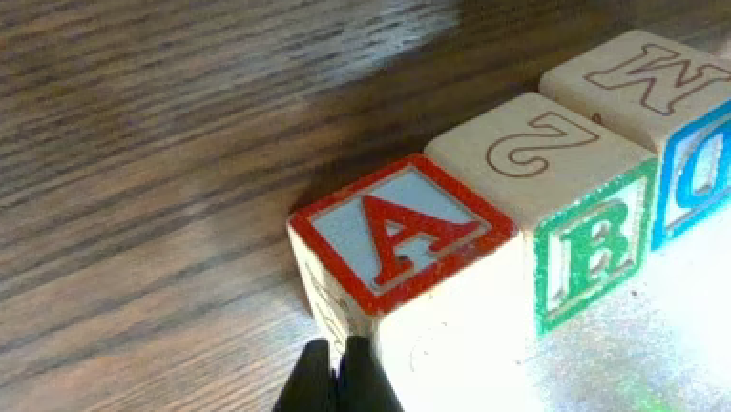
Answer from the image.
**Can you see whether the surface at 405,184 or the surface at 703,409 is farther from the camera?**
the surface at 703,409

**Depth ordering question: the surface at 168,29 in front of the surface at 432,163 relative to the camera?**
yes

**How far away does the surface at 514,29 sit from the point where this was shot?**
11.9 centimetres

